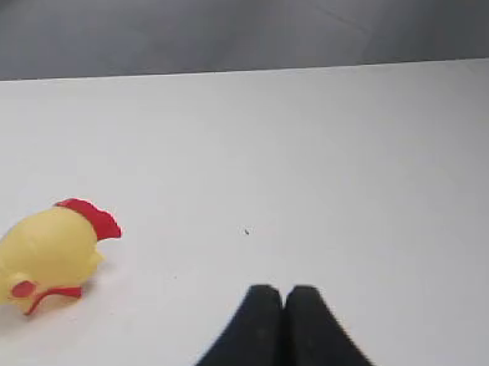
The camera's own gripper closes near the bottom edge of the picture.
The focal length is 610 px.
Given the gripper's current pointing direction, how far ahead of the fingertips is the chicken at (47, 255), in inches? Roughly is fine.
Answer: 9
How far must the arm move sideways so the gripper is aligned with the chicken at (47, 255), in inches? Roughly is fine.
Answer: 5 left
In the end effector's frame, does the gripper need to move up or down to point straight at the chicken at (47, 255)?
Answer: down
